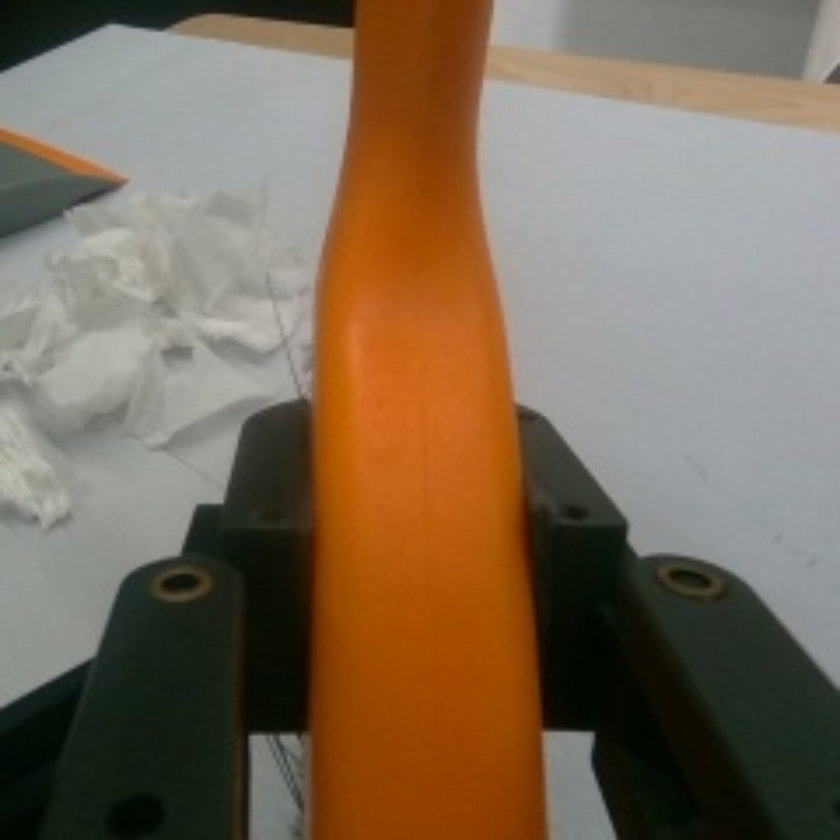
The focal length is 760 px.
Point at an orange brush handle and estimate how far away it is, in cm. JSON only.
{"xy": [428, 743], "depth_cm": 6.8}
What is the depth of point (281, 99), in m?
0.458
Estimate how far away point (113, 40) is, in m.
0.599
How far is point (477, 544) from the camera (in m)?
0.076
